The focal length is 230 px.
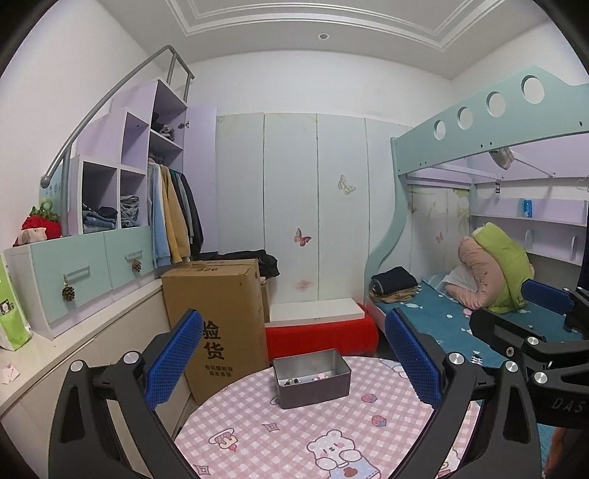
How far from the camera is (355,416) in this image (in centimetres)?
33.1

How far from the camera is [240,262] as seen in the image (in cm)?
120.2

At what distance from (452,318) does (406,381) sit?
1039mm

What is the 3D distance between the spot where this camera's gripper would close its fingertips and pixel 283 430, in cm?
34.6

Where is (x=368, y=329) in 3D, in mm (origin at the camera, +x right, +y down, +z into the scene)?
(499, 566, 1447)

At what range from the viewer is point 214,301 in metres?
0.961

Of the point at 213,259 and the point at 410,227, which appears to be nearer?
the point at 213,259

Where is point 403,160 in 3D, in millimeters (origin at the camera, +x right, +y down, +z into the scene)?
(825, -662, 1526)

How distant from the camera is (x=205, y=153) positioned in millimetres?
1495

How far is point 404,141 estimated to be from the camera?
56.81 inches

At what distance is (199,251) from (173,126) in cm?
101.9

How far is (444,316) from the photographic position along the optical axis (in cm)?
118.0

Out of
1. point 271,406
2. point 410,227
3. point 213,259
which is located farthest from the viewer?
point 410,227

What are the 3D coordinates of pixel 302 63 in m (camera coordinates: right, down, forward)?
(0.059, -1.596, 1.515)

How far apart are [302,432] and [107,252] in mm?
913

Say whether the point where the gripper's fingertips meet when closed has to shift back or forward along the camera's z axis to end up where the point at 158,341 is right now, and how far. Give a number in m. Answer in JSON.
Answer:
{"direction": "back", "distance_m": 0.051}

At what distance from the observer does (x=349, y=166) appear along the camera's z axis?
5.434ft

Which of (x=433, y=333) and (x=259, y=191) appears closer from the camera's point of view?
(x=433, y=333)

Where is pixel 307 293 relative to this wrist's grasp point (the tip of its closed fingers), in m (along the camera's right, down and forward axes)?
(0.094, 0.331, 1.643)

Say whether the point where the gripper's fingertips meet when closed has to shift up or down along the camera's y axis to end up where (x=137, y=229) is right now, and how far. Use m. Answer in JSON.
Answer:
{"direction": "up", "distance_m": 0.119}

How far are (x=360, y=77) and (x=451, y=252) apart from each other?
1819mm

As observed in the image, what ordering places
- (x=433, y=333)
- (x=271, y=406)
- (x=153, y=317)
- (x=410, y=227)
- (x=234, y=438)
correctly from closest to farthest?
(x=234, y=438) → (x=271, y=406) → (x=153, y=317) → (x=433, y=333) → (x=410, y=227)

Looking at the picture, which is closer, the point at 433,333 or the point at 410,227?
the point at 433,333

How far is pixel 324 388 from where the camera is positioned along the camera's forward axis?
1.232 feet

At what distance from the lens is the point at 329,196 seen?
168.1 cm

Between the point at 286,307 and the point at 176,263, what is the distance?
0.869 m

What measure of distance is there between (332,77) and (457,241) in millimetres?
1873
